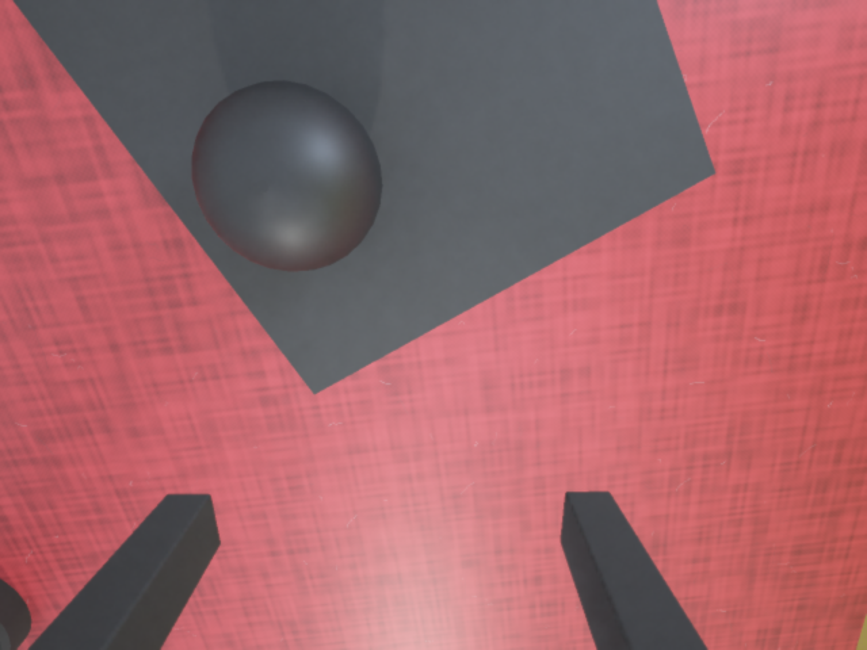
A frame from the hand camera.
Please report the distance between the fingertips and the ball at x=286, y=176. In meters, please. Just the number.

0.116

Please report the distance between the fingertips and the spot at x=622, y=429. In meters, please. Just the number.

0.225

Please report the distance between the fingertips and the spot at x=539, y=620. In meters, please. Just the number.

0.311

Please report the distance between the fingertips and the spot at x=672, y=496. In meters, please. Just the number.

0.273

